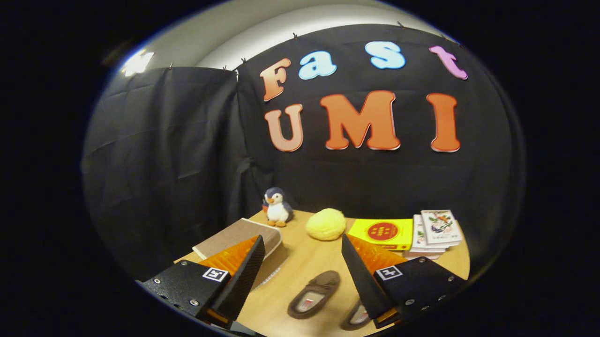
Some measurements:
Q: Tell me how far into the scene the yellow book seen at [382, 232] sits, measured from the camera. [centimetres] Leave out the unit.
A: 50.3
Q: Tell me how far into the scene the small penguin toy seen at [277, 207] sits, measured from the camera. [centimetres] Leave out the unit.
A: 75.8
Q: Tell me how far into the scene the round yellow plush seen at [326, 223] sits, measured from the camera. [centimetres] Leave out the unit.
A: 58.1
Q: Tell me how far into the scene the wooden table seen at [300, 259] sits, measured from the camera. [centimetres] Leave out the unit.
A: 50.1
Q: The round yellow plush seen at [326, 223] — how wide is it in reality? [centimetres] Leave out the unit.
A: 16.7
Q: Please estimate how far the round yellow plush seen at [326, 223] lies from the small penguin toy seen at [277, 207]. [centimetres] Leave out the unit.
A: 28.6
